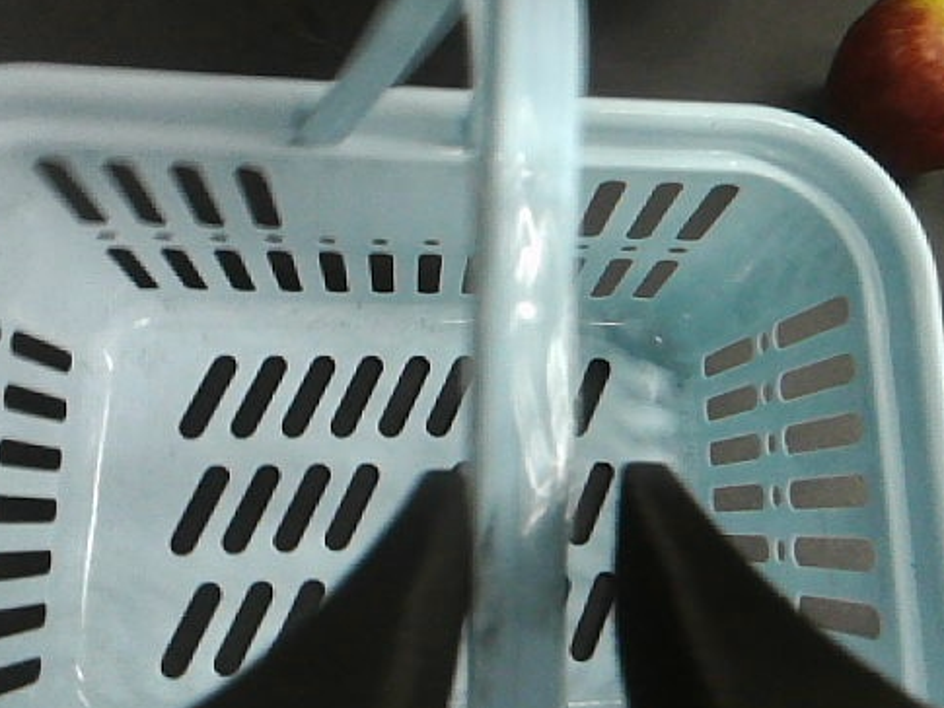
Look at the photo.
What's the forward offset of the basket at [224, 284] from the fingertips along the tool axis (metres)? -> 0.217 m ahead.
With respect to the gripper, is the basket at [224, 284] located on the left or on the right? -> The basket at [224, 284]? left.
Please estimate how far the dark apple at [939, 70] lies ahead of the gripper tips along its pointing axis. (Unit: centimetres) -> The dark apple at [939, 70]: 25.3 cm.
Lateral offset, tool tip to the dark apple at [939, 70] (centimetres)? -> My estimate is 14.7 cm right.
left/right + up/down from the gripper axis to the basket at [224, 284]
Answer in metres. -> It's 0.110 m left and 0.050 m down.
